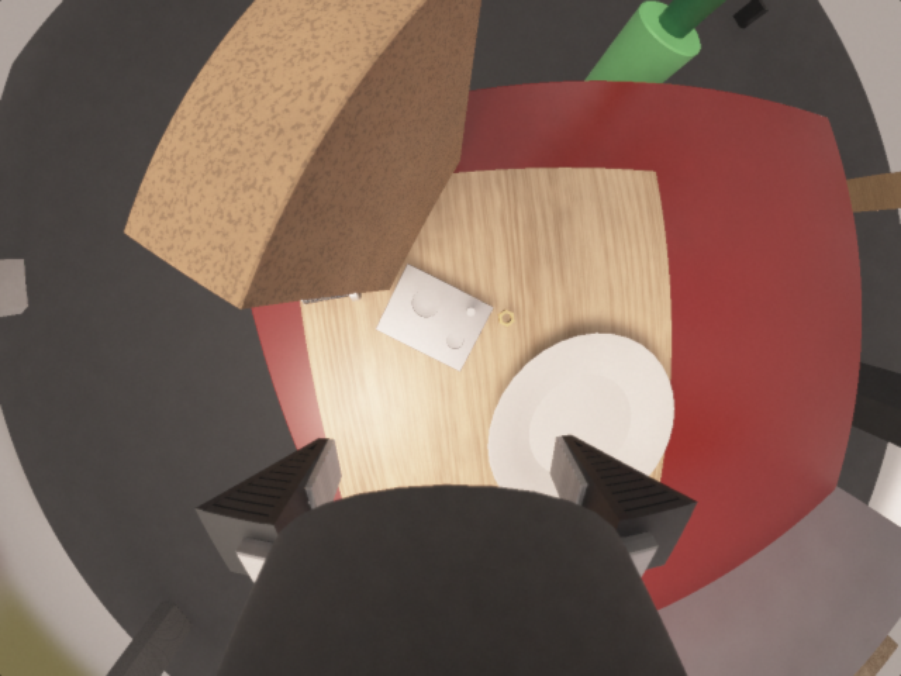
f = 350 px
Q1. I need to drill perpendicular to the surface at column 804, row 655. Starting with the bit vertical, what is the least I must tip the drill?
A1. 90 deg.

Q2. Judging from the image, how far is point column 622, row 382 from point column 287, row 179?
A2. 0.329 meters.

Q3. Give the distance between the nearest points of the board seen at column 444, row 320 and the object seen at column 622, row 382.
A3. 0.042 meters.

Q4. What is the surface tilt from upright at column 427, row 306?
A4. 89 deg.

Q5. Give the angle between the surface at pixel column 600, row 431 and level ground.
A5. 0 deg.

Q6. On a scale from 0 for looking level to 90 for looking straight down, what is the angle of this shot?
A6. 81 deg.

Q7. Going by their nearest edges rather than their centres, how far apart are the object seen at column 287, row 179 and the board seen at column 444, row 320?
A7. 0.005 meters.

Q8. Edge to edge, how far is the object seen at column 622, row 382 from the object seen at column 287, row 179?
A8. 0.129 meters.

